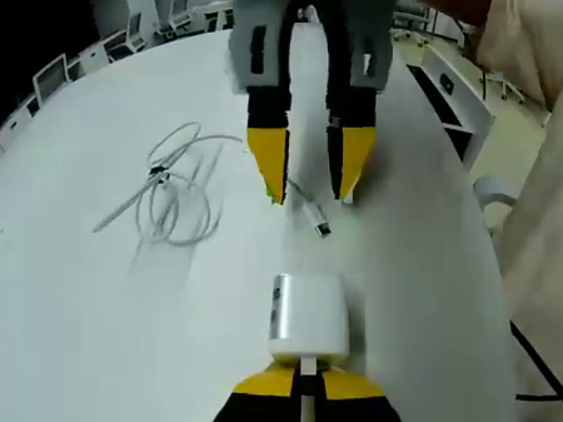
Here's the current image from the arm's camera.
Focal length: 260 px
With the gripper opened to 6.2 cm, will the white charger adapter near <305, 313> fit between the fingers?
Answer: Yes
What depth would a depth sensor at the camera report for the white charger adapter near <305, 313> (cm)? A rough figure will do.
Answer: 11 cm
